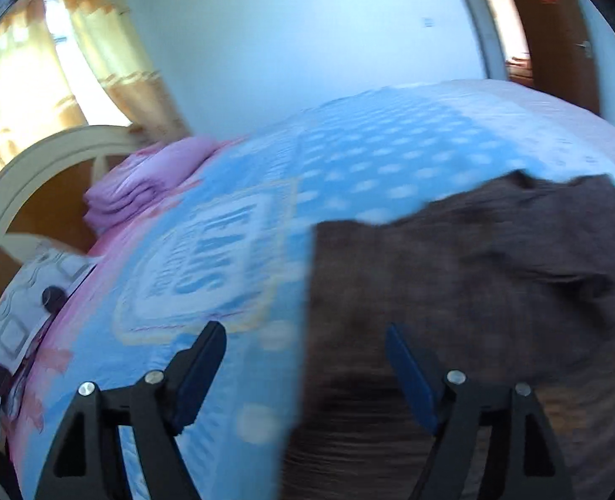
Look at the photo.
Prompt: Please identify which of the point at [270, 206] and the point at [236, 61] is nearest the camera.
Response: point at [270, 206]

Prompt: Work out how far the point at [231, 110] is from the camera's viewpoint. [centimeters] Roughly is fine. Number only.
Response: 190

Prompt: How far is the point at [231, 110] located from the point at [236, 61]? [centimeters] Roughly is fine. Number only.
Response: 45

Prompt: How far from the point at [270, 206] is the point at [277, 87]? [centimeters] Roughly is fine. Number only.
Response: 187

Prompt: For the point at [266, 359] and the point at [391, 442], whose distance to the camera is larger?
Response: point at [266, 359]

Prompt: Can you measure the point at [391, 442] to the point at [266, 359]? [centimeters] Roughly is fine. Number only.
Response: 11

